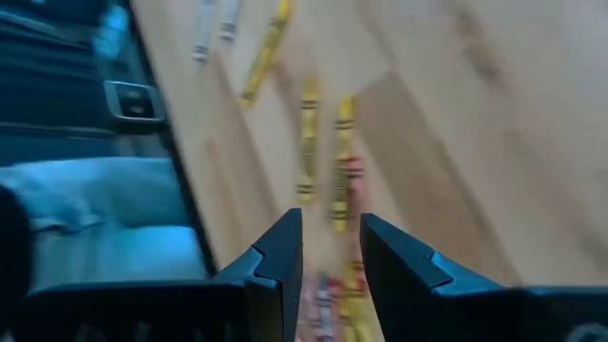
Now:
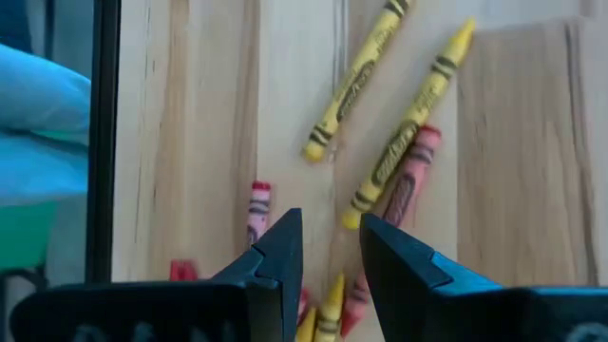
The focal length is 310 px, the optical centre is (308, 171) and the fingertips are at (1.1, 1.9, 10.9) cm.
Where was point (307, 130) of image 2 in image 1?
[295, 189]
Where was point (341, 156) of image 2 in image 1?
[320, 193]
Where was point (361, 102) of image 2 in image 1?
[316, 161]
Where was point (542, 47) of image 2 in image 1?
[385, 89]
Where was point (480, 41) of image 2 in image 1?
[356, 100]
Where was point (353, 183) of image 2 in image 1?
[331, 206]
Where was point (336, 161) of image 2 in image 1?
[319, 197]
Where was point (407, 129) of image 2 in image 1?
[341, 164]
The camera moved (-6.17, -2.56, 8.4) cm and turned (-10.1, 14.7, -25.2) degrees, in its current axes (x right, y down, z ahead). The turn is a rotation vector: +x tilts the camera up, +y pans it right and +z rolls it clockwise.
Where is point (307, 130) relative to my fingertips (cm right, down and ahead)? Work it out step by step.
In image 1: (295, 189)
Lens distortion: small
With the camera's turn undone = (295, 189) rotated by (10.1, -14.7, 25.2) degrees = (220, 110)
Parallax in x = 220 - 307 = -87 px
Pixels from centre = 220 - 308 = -88 px
Depth = (focal length * move right - pixels from centre * move ahead) / parallax = (310 * (-6.17) - (-88) * 8.4) / (-87) = (-1912.7 - (-739.2)) / (-87) = -1173.5 / (-87) = 13.5 cm
Right of the camera = (x - centre x) * depth / focal length = (307 - 308) * 13.5 / 310 = 0.0 cm
Down from the camera = (y - centre y) * depth / focal length = (130 - 171) * 13.5 / 310 = -1.8 cm
Offset = (right, down, depth) - fingertips = (0.0, -1.8, 13.5) - (1.1, 1.9, 10.9) = (-1.1, -3.7, 2.6) cm
Between the fingers? no
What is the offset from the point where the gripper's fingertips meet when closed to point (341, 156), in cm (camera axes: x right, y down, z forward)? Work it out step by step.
In image 1: (320, 193)
Lens distortion: small
With the camera's turn undone = (320, 193) rotated by (10.1, -14.7, 25.2) degrees = (243, 125)
Parallax in x = 243 - 341 = -98 px
Pixels from centre = 243 - 308 = -65 px
Depth = (focal length * move right - pixels from centre * move ahead) / parallax = (310 * (-6.17) - (-65) * 8.4) / (-98) = (-1912.7 - (-546)) / (-98) = -1366.7 / (-98) = 13.9 cm
Right of the camera = (x - centre x) * depth / focal length = (341 - 308) * 13.9 / 310 = 1.5 cm
Down from the camera = (y - centre y) * depth / focal length = (156 - 171) * 13.9 / 310 = -0.7 cm
Offset = (right, down, depth) - fingertips = (1.5, -0.7, 13.9) - (1.1, 1.9, 10.9) = (0.4, -2.6, 3.0) cm
Between the fingers? no
